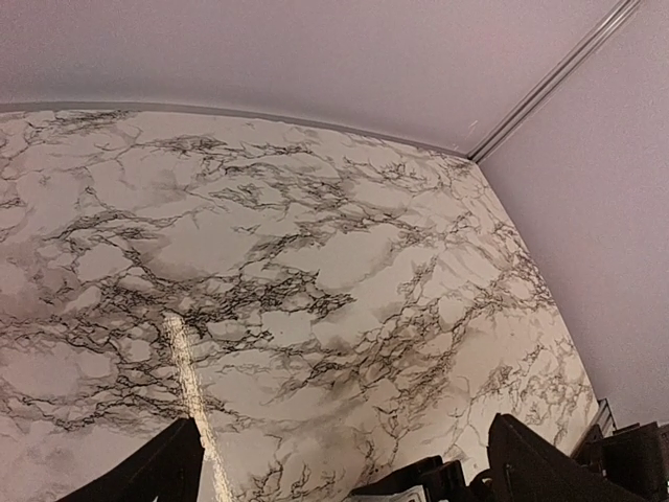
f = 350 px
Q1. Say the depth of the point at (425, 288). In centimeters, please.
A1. About 51.0 centimeters

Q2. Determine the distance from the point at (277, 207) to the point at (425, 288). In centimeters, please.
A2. About 24.2 centimeters

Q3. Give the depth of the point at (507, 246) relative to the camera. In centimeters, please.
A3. About 71.8 centimeters

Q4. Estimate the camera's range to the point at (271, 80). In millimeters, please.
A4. About 504 millimeters

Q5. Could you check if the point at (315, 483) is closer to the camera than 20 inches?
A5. Yes

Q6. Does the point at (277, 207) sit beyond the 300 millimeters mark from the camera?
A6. Yes

